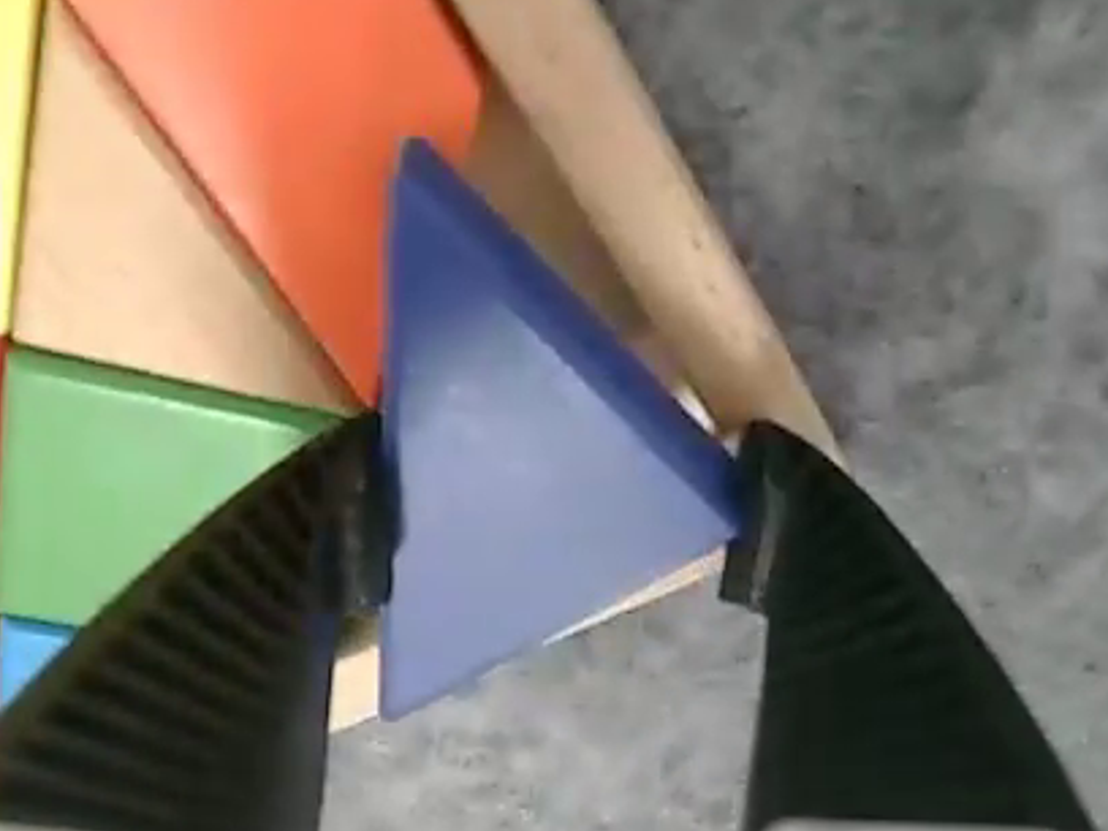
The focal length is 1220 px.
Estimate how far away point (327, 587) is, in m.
0.104
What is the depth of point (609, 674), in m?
0.150
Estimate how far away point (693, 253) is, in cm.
11.0
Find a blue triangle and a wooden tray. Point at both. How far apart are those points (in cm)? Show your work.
Blue triangle: pixel (506, 433), depth ≈ 10.9 cm
Wooden tray: pixel (571, 77), depth ≈ 10.2 cm
Gap in the image plane ≈ 3.1 cm
Depth gap = 10.9 - 10.2 = 0.7 cm
Total distance = √(gap in the image plane² + depth gap²) = √(3.1² + 0.7²) = 3.2 cm
